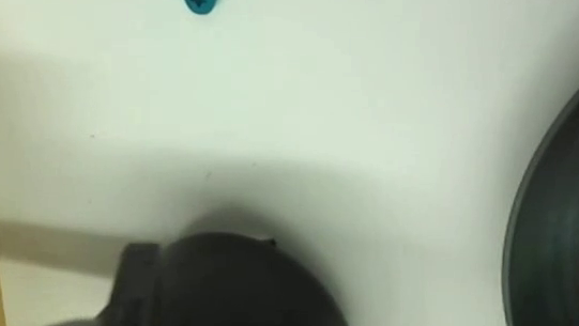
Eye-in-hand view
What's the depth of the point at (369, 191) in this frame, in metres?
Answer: 0.339 metres
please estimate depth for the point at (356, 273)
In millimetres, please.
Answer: 358 millimetres
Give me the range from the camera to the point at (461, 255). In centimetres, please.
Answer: 33.9 centimetres
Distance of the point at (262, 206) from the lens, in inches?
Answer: 14.1 inches
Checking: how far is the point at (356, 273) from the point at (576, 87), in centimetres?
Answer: 12.4 centimetres
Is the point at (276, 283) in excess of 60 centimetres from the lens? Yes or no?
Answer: no
